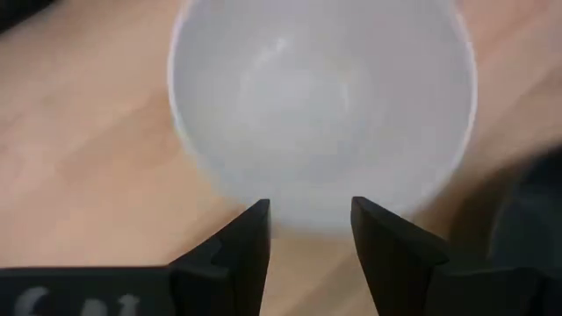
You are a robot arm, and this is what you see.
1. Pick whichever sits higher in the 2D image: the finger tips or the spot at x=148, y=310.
The finger tips.
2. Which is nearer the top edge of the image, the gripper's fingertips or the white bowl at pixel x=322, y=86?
The white bowl at pixel x=322, y=86.
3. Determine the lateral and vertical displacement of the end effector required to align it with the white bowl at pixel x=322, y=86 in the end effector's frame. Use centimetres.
Right by 2.0 centimetres, up by 3.4 centimetres.
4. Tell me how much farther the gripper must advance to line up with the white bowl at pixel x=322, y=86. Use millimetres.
130 millimetres.
